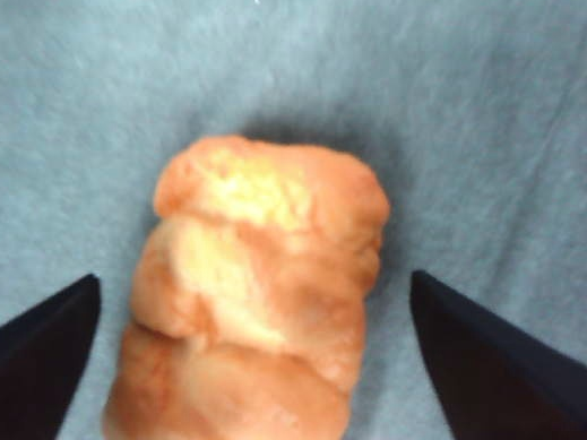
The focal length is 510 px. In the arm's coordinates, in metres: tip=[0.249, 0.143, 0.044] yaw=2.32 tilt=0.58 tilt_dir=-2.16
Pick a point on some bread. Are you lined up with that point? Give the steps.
Bread: pixel (250, 304)
Spot straight below the gripper: (257, 289)
Offset right in the picture ~ 0.001 m
Offset up in the picture ~ -0.002 m
Picture right, in the arm's axes = (cos(yaw), sin(yaw)) = (cos(2.32), sin(2.32)) = (-0.681, 0.732)
Picture up, in the arm's axes = (-sin(yaw), cos(yaw)) = (-0.732, -0.681)
Move = offset right * picture right + offset up * picture up = 0.001 * (-0.681, 0.732) + (-0.002) * (-0.732, -0.681) = (0.001, 0.002) m
Target = tip + move = (0.249, 0.143) + (0.001, 0.002) = (0.250, 0.145) m
Distance to move = sqrt(0.001**2 + 0.002**2) = 0.002 m
Lined up (within 0.02 m)? 0.002 < 0.02, so yes
